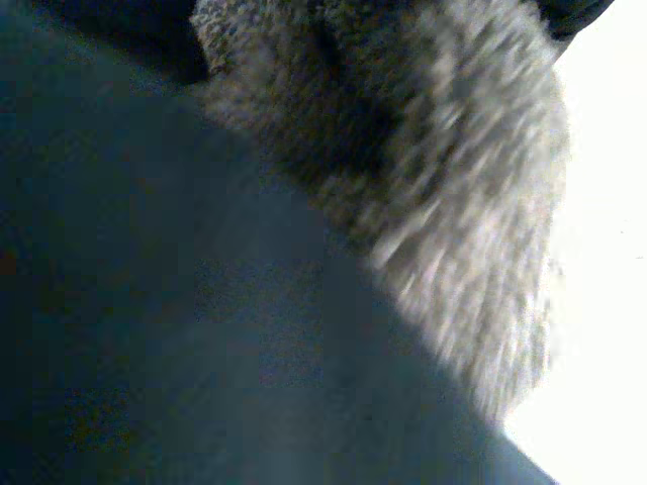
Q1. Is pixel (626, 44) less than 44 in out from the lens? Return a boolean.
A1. True

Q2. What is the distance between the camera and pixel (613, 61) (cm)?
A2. Approximately 57.3 cm

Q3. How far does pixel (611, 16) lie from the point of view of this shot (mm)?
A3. Approximately 591 mm

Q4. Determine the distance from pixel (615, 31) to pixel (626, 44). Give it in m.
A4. Approximately 0.028 m

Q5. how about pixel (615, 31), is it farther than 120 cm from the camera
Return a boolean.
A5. False

